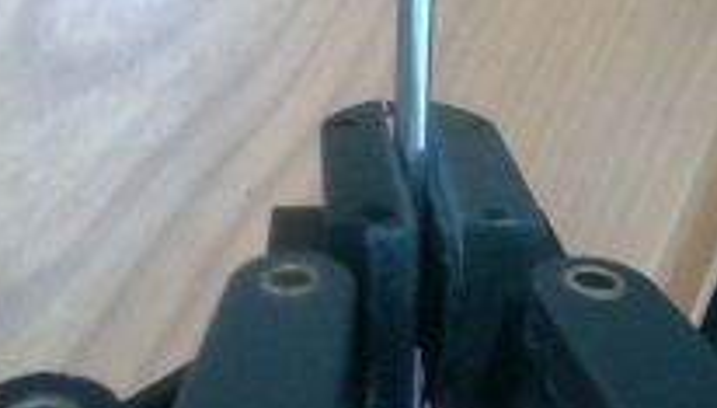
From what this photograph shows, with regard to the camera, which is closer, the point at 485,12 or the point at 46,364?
the point at 46,364

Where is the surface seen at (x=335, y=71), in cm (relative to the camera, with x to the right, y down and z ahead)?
(-0.5, -2.9, 16.6)

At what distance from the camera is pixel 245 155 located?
15.9 cm

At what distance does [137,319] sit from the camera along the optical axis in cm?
14.9

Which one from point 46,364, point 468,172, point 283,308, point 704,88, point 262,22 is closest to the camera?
point 283,308

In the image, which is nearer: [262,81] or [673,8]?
[262,81]

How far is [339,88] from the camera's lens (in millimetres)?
166

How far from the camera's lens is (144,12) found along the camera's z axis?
0.158m

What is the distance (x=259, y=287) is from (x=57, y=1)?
0.103 m

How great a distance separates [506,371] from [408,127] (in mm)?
36

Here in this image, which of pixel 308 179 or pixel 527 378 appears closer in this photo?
pixel 527 378

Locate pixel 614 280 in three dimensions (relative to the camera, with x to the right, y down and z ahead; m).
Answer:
(0.028, 0.008, 0.083)

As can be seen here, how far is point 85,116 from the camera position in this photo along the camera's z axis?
0.501 ft

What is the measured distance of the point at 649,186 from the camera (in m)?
0.179

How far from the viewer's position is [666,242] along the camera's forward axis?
177mm

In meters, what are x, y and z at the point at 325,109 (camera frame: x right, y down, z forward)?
(-0.007, -0.020, 0.164)

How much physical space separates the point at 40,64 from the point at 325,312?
0.343 ft

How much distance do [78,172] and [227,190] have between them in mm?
30

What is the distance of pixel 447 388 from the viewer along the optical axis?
0.091 metres

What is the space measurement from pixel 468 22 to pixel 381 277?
102 mm

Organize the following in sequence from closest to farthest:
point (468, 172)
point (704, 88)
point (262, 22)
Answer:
point (468, 172)
point (262, 22)
point (704, 88)

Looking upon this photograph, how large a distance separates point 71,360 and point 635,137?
0.441 feet

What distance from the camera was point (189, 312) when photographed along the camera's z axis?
5.96 inches
